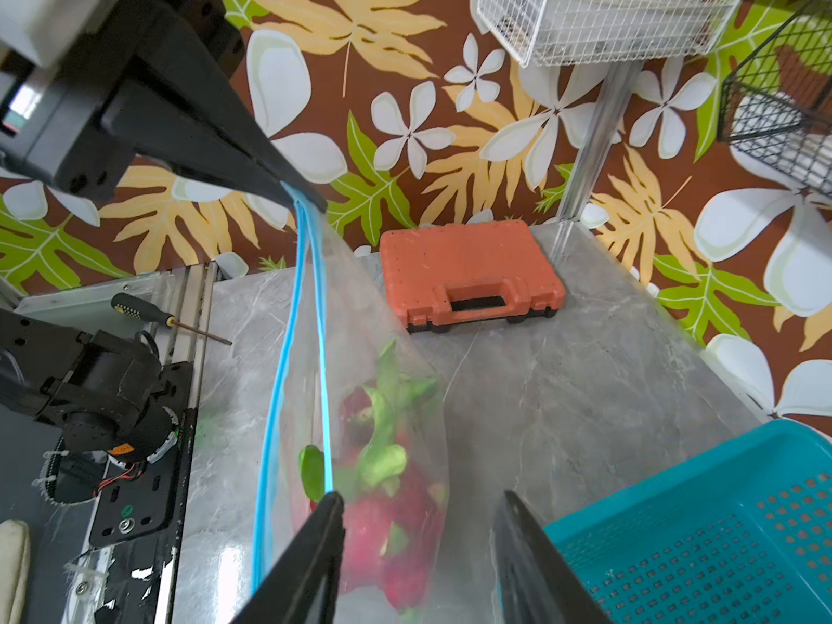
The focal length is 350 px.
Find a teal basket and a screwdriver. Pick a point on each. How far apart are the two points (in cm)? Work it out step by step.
Teal basket: pixel (763, 534), depth ≈ 37.1 cm
Screwdriver: pixel (132, 306), depth ≈ 52.0 cm
Gap across the image ≈ 82.4 cm
Depth gap = 52.0 − 37.1 = 14.9 cm
Distance = √(gap across the image² + depth gap²) = √(82.4² + 14.9²) = 83.7 cm
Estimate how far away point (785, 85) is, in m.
0.41
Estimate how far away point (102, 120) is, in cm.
11.8
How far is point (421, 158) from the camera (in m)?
0.61
